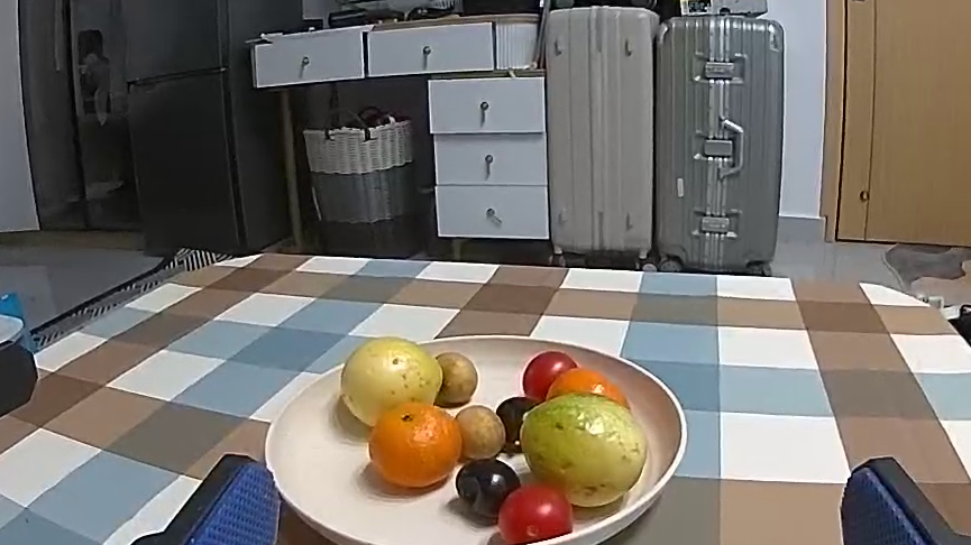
Prompt: If the wrist rolled 180 degrees so the camera is upside down, would the small red tomato at 537,511 show up to the left or right of the yellow-green fruit at 387,375?
Response: Left.

Prompt: Is pulling the yellow-green fruit at 387,375 to the left in the photo a way to move it away from the small red tomato at 537,511?
Response: Yes.

